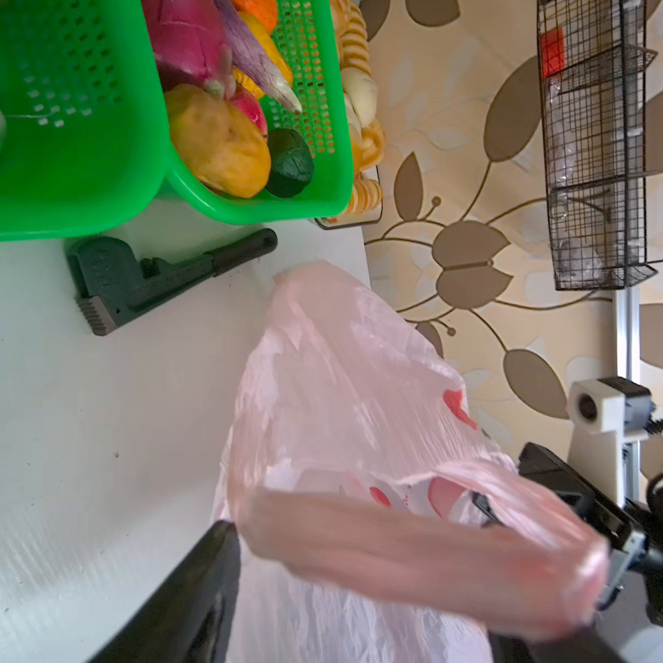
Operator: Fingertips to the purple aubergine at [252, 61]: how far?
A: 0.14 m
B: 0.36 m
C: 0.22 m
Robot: B
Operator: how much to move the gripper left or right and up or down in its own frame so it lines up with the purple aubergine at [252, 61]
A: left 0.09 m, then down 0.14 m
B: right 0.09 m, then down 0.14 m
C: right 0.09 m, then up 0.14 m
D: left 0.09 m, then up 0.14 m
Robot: D
